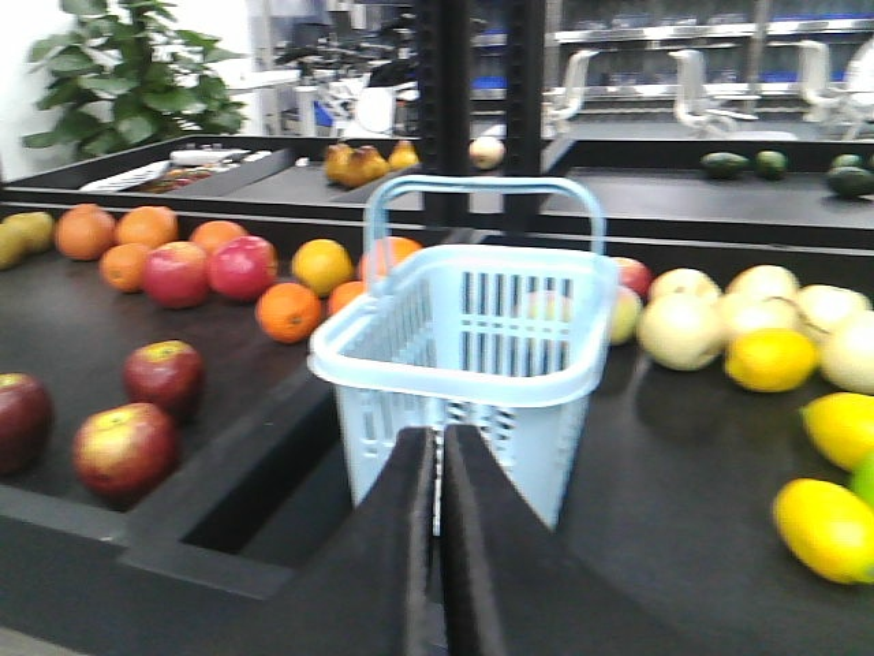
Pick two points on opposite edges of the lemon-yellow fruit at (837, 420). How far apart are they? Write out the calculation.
Physical span ≈ 5.9 cm
Edge pixels: (837, 392), (837, 465)
Span in pixels = 465 − 392 = 73 px
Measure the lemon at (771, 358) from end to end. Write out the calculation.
Physical span ≈ 6.3 cm
Edge pixels: (771, 328), (771, 391)
Span in pixels = 391 − 328 = 63 px
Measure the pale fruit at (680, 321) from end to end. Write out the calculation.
Physical span ≈ 8.0 cm
Edge pixels: (680, 294), (680, 369)
Span in pixels = 369 − 294 = 75 px
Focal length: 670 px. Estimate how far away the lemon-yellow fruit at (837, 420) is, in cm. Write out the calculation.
Depth = focal length × physical span / span in pixels = 670 × 5.9 / 73 = 54.2 cm
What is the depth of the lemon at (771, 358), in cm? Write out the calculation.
Depth = focal length × physical span / span in pixels = 670 × 6.3 / 63 = 67.0 cm
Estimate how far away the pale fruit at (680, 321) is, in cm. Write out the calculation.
Depth = focal length × physical span / span in pixels = 670 × 8.0 / 75 = 71.5 cm
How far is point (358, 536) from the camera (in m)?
0.081
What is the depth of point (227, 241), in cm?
104.1
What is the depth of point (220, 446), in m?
0.510
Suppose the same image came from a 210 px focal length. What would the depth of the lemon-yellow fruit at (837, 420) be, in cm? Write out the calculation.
Depth = focal length × physical span / span in pixels = 210 × 5.9 / 73 = 17.0 cm
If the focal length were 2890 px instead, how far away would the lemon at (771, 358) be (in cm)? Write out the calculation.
Depth = focal length × physical span / span in pixels = 2890 × 6.3 / 63 = 289.0 cm
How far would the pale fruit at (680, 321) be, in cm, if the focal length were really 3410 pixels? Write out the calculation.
Depth = focal length × physical span / span in pixels = 3410 × 8.0 / 75 = 363.7 cm
